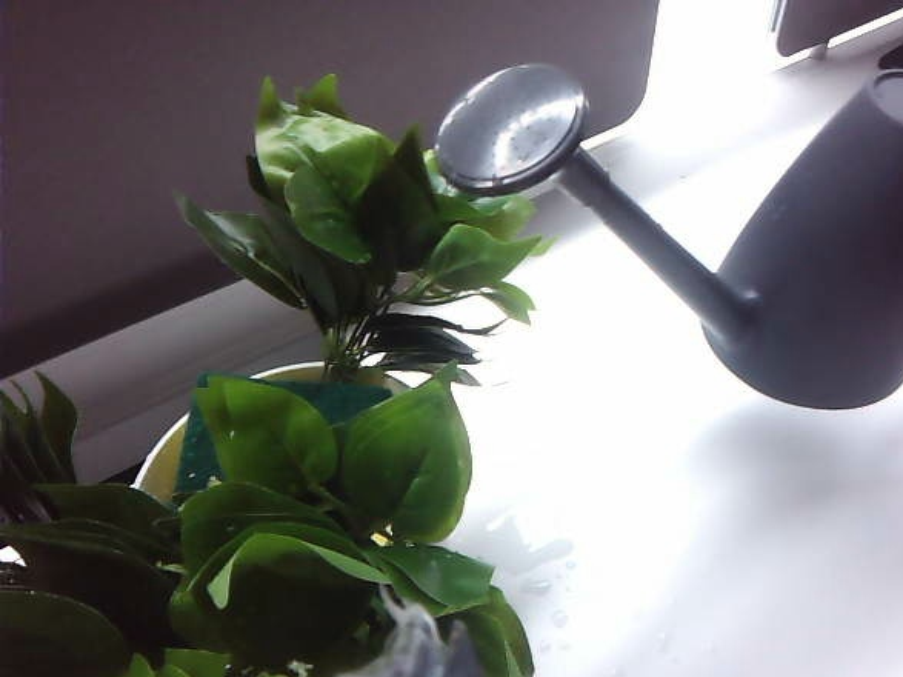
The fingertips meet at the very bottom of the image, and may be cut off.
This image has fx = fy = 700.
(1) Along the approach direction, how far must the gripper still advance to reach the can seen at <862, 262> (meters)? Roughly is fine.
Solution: 0.29 meters ahead.
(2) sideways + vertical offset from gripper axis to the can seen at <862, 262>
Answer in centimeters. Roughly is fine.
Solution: The gripper should go 19 centimeters right and 5 centimeters down.
